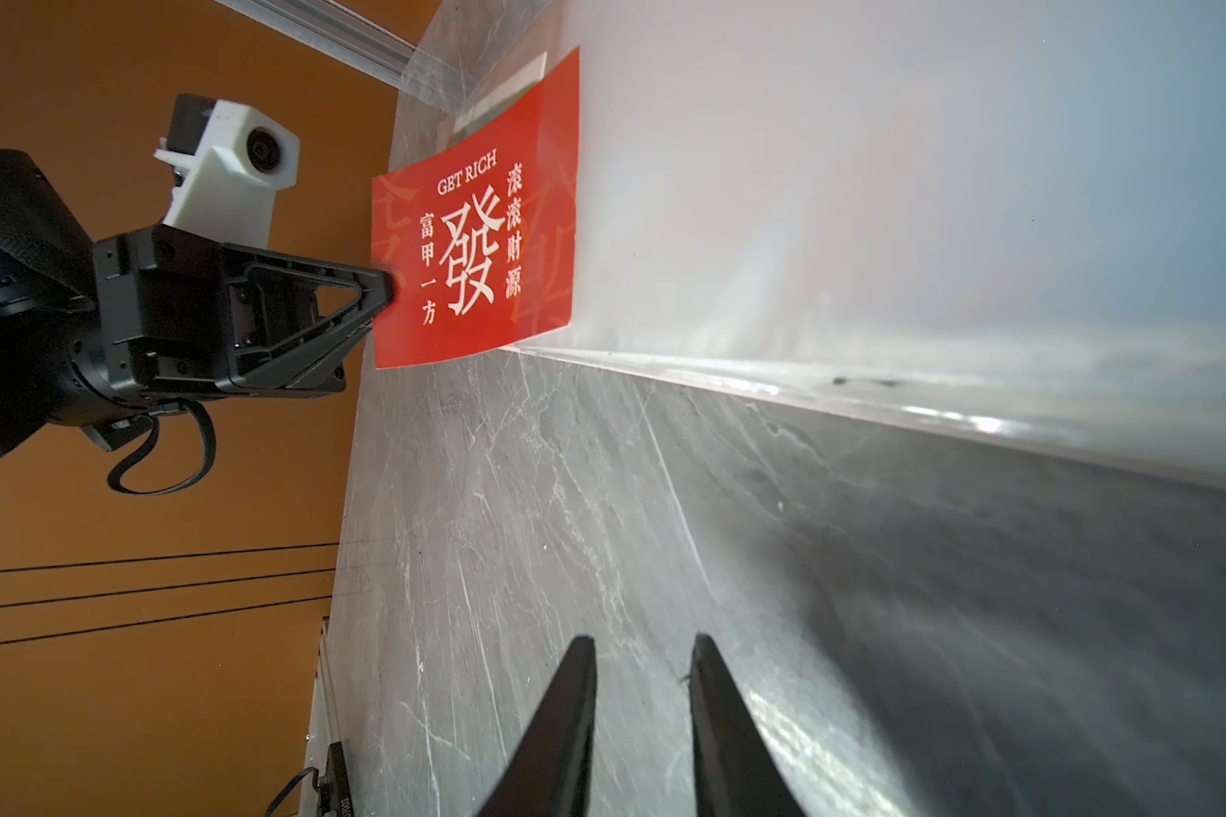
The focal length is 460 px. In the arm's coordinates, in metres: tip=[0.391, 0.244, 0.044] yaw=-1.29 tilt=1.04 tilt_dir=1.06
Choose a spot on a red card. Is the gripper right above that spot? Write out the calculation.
Red card: at (474, 216)
Where the gripper would land: (739, 632)
Offset right in the image ~ -0.115 m
Offset up in the image ~ 0.147 m
Image right, in the arm's axes = (cos(yaw), sin(yaw)) = (cos(-1.29), sin(-1.29)) = (0.277, -0.961)
Image up, in the arm's axes = (-sin(yaw), cos(yaw)) = (0.961, 0.277)
Move = offset right * image right + offset up * image up = -0.115 * (0.277, -0.961) + 0.147 * (0.961, 0.277) = (0.109, 0.151) m
Goal = tip + move = (0.391, 0.244) + (0.109, 0.151) = (0.500, 0.395) m
Distance to move = sqrt(0.109**2 + 0.151**2) = 0.186 m
Lined up (within 0.02 m)? 0.186 >= 0.02, so no
